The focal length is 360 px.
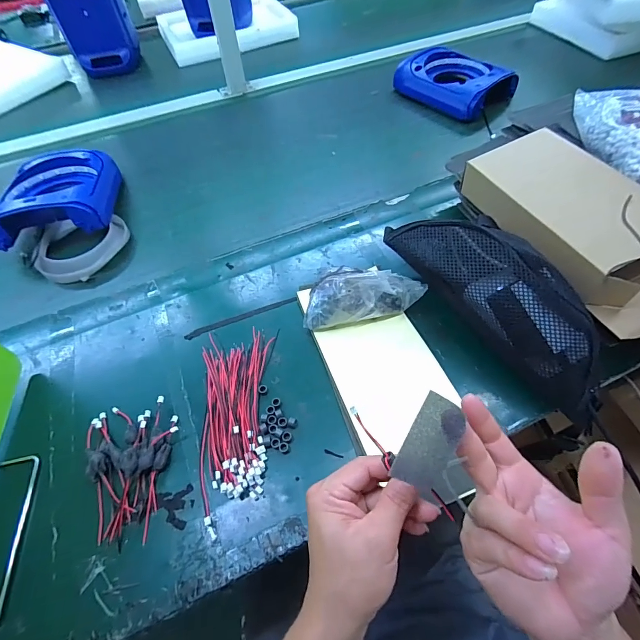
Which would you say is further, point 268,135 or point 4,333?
point 268,135

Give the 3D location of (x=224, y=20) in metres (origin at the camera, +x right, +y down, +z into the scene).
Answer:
(-0.189, -0.590, 0.709)

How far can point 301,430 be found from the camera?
0.39m

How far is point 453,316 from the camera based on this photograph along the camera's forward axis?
0.43m

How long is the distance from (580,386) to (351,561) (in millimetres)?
282

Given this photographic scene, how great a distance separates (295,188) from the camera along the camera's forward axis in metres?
0.69

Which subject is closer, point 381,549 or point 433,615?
point 381,549

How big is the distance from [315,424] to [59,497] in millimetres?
267

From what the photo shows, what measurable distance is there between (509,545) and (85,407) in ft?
1.43

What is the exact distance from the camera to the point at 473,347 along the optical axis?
417 millimetres

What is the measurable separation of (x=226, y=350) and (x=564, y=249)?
1.342ft

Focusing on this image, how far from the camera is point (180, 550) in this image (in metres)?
0.33

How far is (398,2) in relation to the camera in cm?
118.3

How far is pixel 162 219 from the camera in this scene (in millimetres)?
616

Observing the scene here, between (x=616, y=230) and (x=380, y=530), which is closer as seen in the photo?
(x=380, y=530)

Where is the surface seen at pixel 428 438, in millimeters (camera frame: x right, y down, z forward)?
(68, 74, 226)

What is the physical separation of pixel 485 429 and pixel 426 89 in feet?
2.48

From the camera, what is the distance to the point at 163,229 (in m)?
0.60

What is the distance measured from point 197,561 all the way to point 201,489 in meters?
0.06

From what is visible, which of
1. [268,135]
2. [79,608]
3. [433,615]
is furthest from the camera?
[268,135]

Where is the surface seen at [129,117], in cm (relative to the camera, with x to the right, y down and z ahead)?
(-43.3, -46.1, 81.7)

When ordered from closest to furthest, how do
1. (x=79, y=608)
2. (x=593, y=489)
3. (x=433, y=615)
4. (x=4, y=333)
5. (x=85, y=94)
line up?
(x=593, y=489)
(x=79, y=608)
(x=433, y=615)
(x=4, y=333)
(x=85, y=94)

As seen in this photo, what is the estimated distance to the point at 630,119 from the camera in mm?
439
